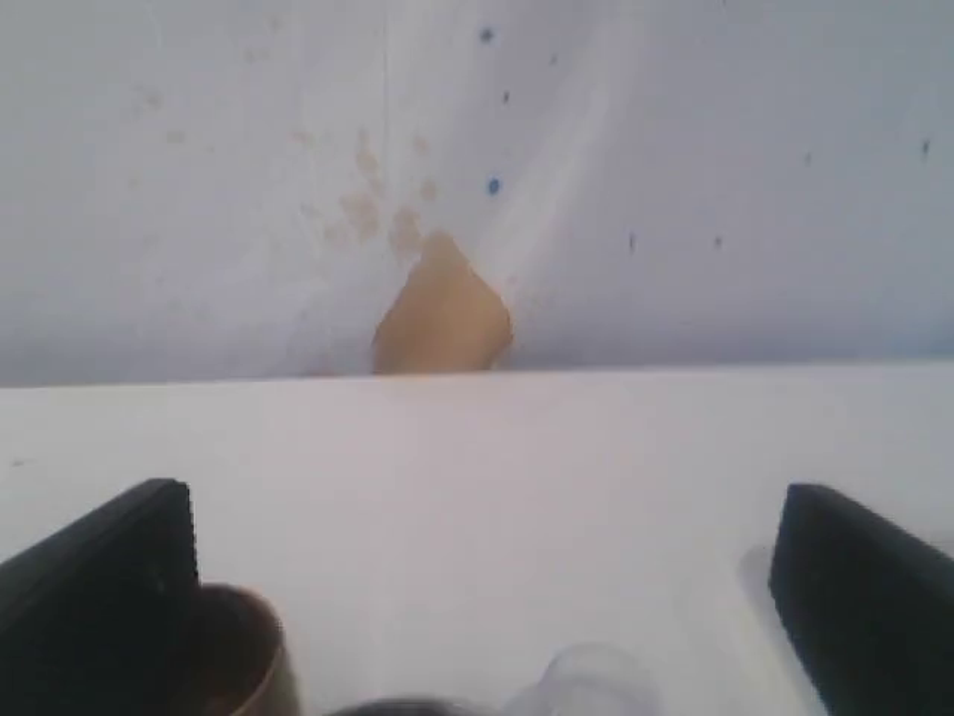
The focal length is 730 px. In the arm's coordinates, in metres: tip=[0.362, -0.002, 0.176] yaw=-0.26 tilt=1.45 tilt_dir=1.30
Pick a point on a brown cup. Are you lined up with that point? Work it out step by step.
Brown cup: at (231, 657)
Going straight down, the gripper lands: below the picture
Gap right in the picture ≈ -0.082 m
Gap up in the picture ≈ 0.090 m
Picture right, in the arm's axes = (cos(yaw), sin(yaw)) = (cos(-0.26), sin(-0.26)) = (0.966, -0.257)
Picture up, in the arm's axes = (-sin(yaw), cos(yaw)) = (0.257, 0.966)
Move = gap right · picture right + gap up · picture up = -0.082 · (0.966, -0.257) + 0.090 · (0.257, 0.966) = (-0.056, 0.108) m
New position = tip + move = (0.362, -0.002) + (-0.056, 0.108) = (0.306, 0.106) m
Length of the move = √((-0.056)² + 0.108²) = 0.122 m
Lined up (within 0.02 m)? 0.122 ≥ 0.02, so no
